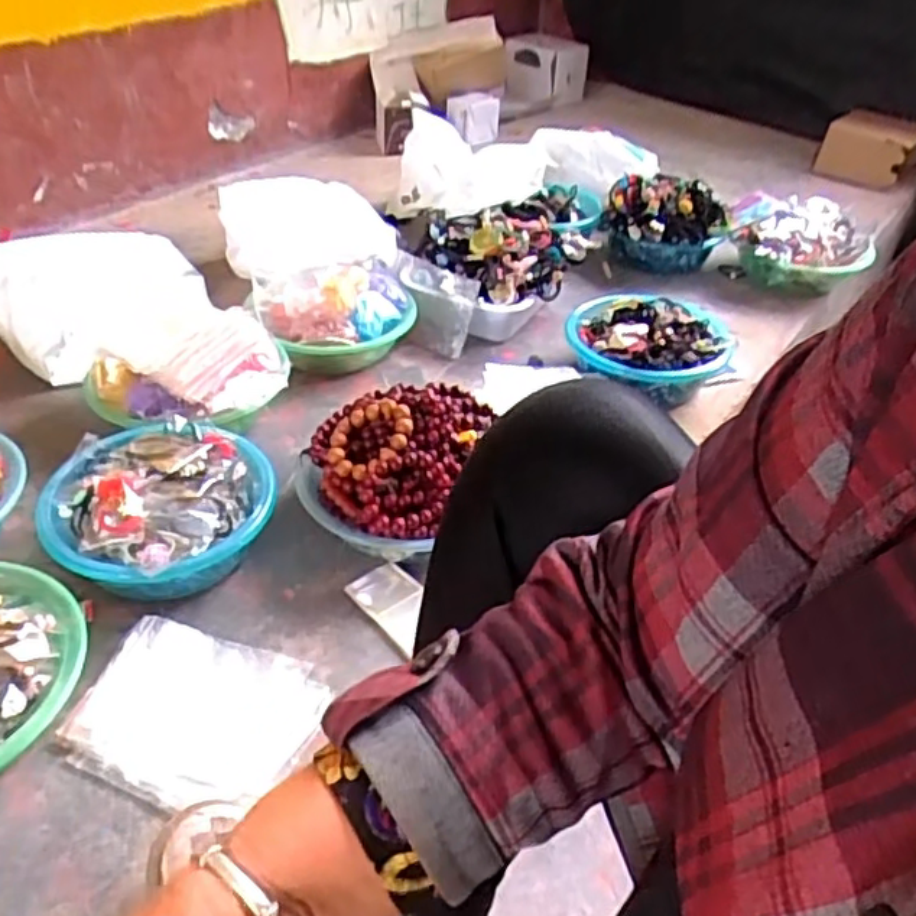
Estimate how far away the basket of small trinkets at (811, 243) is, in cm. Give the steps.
Edges: (733, 243), (874, 243)
Actual size ≈ 24.6 cm
Size in pixels = 874 − 733 = 141 px
Focal length ≈ 830 px
Depth = focal length × actual size ÷ size in pixels = 830 × 24.6 ÷ 141 = 144.8 cm
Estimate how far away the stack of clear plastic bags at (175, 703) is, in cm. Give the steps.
Edges: (89, 687), (305, 760)
Actual size ≈ 19.8 cm
Size in pixels = √((305 − 89)² + (760 − 687)²) = 228 px
Depth = focal length × actual size ÷ size in pixels = 830 × 19.8 ÷ 228 = 72.1 cm
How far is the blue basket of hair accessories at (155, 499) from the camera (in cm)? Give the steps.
Edges: (34, 510), (274, 510)
Actual size ≈ 24.4 cm
Size in pixels = 274 − 34 = 240 px
Depth = focal length × actual size ÷ size in pixels = 830 × 24.4 ÷ 240 = 84.4 cm
